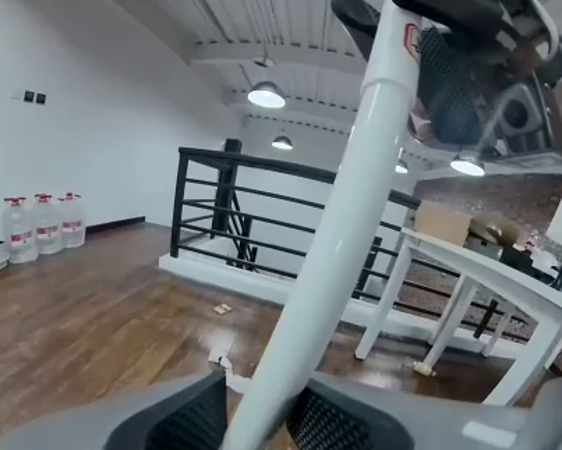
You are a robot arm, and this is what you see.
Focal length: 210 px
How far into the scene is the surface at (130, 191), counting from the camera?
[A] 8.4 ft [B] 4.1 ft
A
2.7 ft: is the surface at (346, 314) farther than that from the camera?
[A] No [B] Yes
B
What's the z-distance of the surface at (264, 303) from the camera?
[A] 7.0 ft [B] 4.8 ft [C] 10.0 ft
B
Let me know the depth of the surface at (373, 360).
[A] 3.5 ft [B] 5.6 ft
A
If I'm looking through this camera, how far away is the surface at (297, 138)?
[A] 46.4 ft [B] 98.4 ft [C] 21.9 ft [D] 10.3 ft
C
